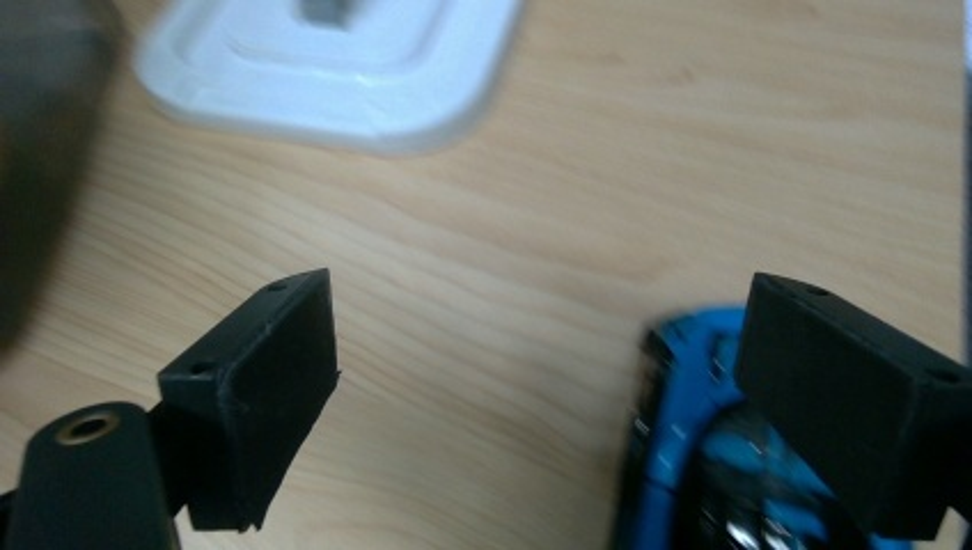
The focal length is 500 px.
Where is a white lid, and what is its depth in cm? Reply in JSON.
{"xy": [372, 83], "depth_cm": 21.9}
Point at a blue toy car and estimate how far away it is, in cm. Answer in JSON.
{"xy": [720, 489], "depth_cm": 12.0}
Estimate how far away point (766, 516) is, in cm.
11.5
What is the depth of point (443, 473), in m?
0.15
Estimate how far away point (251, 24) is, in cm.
24.6
